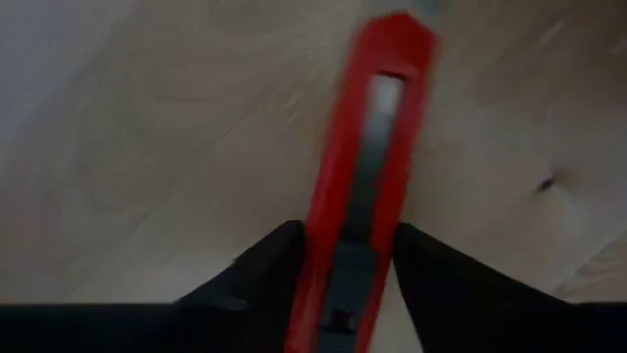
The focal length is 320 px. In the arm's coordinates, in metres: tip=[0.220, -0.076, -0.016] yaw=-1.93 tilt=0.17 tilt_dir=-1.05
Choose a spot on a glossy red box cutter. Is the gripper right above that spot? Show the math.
Glossy red box cutter: pixel (368, 176)
Where the gripper would land: (345, 234)
Offset right in the picture ≈ 0.003 m
Offset up in the picture ≈ 0.023 m
Picture right, in the arm's axes = (cos(yaw), sin(yaw)) = (cos(-1.93), sin(-1.93)) = (-0.352, -0.936)
Picture up, in the arm's axes = (-sin(yaw), cos(yaw)) = (0.936, -0.352)
Move = offset right * picture right + offset up * picture up = 0.003 * (-0.352, -0.936) + 0.023 * (0.936, -0.352) = (0.020, -0.011) m
New position = tip + move = (0.220, -0.076) + (0.020, -0.011) = (0.240, -0.087) m
Length of the move = sqrt(0.020^2 + (-0.011)^2) = 0.023 m
Lined up (within 0.02 m)? 0.023 >= 0.02, so no
